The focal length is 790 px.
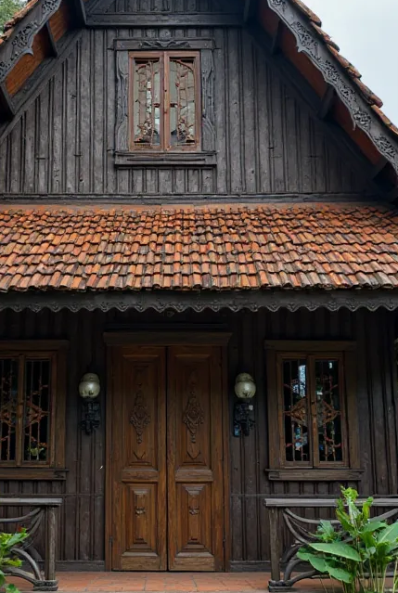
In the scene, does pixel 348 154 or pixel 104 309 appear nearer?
pixel 104 309

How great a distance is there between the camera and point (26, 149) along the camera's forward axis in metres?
9.34

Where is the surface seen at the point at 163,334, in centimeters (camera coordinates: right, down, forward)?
(-39, 42, 875)

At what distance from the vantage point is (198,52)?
9.71m

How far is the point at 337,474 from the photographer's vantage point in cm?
861

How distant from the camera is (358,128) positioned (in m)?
8.49

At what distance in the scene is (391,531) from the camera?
675 cm

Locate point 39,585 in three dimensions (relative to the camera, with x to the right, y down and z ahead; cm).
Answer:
(-145, 261, 721)

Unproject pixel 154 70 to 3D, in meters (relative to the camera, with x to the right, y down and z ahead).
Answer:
(-0.55, -2.80, 9.70)

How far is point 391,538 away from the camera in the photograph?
6712 mm

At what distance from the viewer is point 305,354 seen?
885 centimetres

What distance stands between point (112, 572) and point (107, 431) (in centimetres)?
145

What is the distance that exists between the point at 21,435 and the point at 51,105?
3.95 meters

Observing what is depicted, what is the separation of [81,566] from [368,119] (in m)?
5.65

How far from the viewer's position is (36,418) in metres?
8.65

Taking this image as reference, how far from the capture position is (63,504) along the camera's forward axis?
8530 millimetres

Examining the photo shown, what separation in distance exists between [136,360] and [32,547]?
2242mm

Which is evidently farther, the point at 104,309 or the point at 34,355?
the point at 34,355

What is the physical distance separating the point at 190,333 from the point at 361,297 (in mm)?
2139

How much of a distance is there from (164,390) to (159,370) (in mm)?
224

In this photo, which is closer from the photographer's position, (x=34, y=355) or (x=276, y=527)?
(x=276, y=527)
